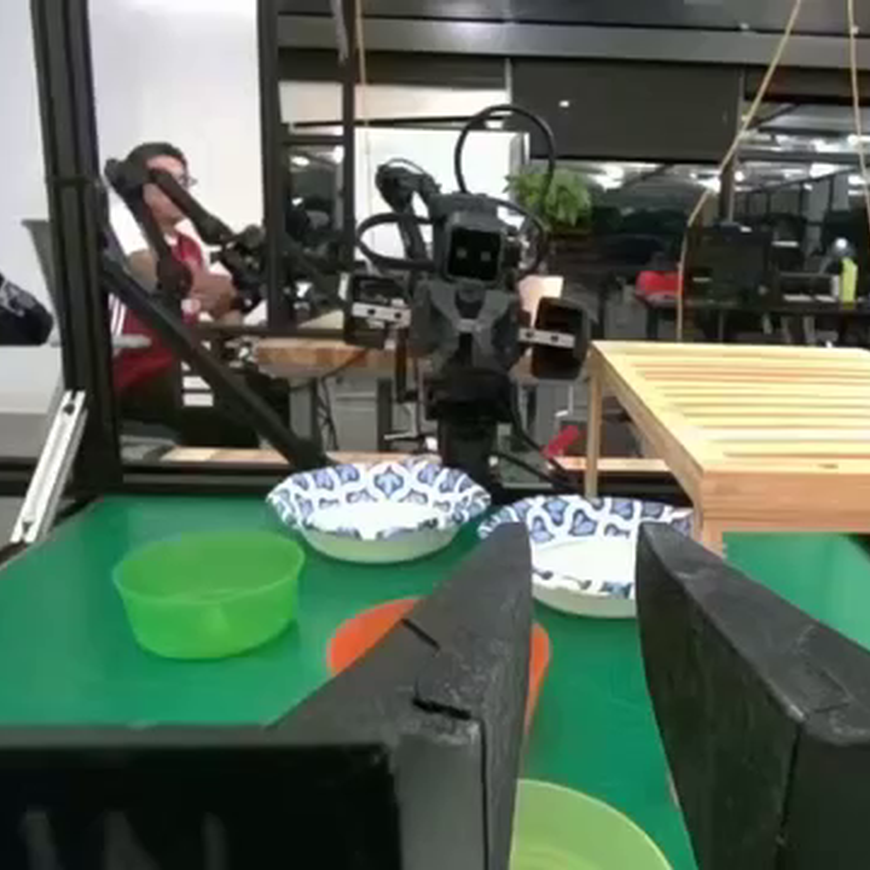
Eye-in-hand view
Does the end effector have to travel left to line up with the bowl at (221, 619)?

yes

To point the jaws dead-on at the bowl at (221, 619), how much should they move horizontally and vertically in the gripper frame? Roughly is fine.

left by 0.17 meters; down by 0.19 meters

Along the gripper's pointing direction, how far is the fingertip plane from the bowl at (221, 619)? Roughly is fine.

around 0.27 meters

